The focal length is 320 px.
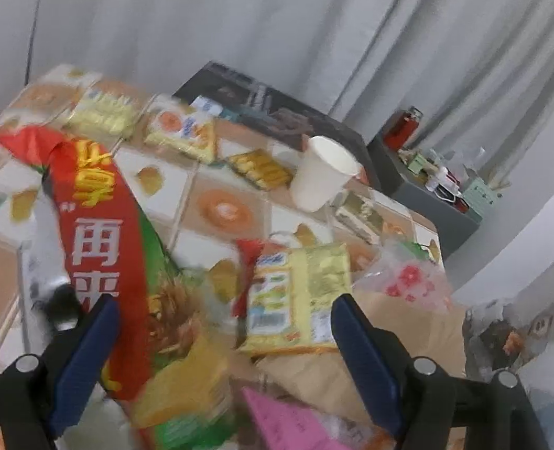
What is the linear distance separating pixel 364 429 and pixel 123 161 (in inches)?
14.22

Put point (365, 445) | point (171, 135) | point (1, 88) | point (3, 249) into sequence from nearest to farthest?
point (3, 249), point (365, 445), point (171, 135), point (1, 88)

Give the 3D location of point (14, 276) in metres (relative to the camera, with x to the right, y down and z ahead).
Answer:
(-0.193, 0.041, 0.180)

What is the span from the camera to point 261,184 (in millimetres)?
406

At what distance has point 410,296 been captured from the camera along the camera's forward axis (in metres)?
0.255

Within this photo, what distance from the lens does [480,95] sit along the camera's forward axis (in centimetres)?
111.4

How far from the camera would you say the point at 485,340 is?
1.193 meters

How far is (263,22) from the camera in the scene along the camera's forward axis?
89.1 cm

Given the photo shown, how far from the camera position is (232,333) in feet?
0.841

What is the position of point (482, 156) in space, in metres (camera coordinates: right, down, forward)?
(0.885, -0.276, 1.142)

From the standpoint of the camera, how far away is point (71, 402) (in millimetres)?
59

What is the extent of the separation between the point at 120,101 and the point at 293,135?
44.1 cm

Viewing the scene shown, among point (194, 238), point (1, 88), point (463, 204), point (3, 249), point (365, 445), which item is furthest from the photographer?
point (463, 204)

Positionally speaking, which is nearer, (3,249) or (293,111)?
(3,249)

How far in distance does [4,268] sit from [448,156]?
151.3 centimetres

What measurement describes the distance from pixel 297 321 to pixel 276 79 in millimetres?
977

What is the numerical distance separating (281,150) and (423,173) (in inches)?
33.07

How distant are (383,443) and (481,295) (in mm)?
1559

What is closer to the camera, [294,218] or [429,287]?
[429,287]

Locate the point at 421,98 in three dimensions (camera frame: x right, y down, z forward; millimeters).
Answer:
(598, -492, 1135)

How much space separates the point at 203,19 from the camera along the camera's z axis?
2.806ft

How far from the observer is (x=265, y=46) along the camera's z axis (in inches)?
37.33

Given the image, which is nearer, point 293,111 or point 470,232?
point 293,111
